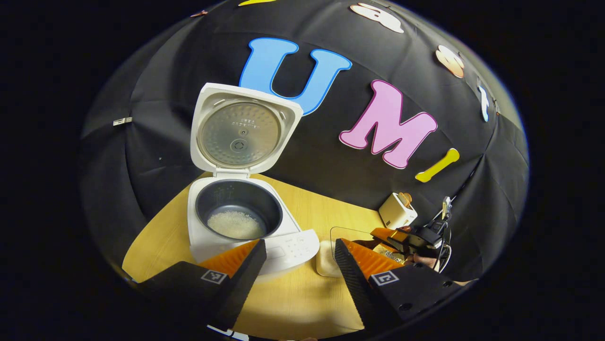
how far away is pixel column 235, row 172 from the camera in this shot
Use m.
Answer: about 0.387 m
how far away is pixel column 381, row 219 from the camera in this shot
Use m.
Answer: about 0.760 m
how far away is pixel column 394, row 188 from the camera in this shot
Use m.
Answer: about 0.665 m
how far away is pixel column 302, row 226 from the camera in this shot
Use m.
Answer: about 0.525 m
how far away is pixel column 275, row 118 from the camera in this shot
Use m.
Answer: about 0.325 m
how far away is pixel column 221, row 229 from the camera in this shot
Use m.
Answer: about 0.331 m
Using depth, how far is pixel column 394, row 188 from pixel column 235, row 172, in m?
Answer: about 0.720 m
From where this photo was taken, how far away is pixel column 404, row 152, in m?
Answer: about 0.518 m
